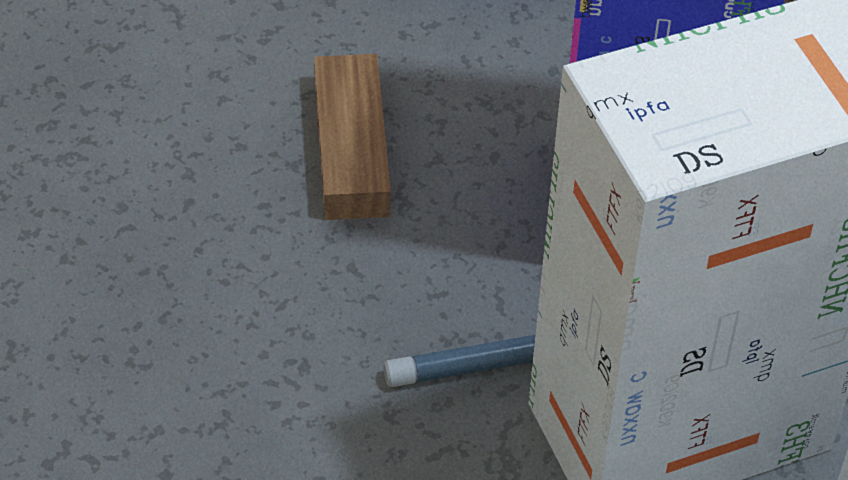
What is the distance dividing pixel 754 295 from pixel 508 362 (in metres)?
0.14

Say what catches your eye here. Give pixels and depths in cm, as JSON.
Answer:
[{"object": "block", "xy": [352, 137], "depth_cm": 84.4}]

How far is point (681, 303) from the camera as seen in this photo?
657 millimetres

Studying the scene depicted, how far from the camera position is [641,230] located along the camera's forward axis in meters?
0.62

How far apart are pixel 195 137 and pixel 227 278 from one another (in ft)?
0.25

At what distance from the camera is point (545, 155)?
861mm

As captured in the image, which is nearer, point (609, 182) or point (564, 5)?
point (609, 182)

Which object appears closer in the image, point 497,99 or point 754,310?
point 754,310

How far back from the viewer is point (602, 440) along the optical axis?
70.9cm

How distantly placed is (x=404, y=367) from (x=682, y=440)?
0.11 meters

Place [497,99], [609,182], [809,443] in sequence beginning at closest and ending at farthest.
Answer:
[609,182]
[809,443]
[497,99]

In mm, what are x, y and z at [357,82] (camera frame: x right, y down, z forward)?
(-27, -65, 863)

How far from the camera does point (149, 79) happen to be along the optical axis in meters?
0.88

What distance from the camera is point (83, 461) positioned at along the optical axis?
0.76m

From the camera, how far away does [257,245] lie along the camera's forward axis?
32.59 inches

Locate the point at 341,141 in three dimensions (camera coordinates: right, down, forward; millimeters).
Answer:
(-33, -39, 843)

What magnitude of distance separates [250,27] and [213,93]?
0.135 feet

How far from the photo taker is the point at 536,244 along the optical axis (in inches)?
32.71
